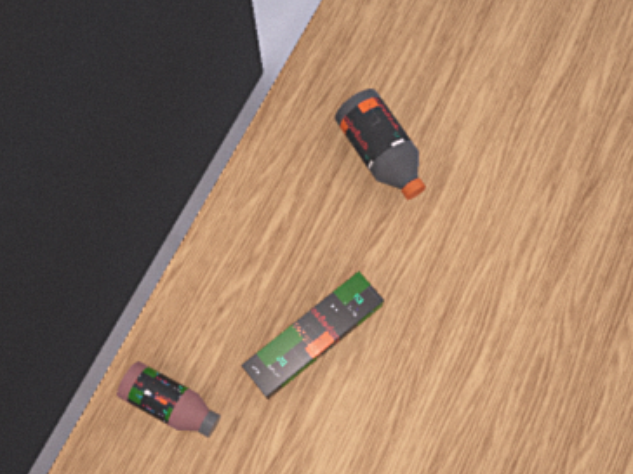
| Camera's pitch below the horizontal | 72 deg |
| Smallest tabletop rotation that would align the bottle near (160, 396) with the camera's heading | 61 deg |
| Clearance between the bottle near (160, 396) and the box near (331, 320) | 5.5 cm |
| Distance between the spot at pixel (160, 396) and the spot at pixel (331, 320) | 22.1 cm |
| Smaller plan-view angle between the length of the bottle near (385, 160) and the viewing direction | 29 deg |
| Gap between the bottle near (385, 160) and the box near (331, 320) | 11.6 cm |
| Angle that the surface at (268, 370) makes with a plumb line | 90 deg |
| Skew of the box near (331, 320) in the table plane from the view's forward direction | 53 deg |
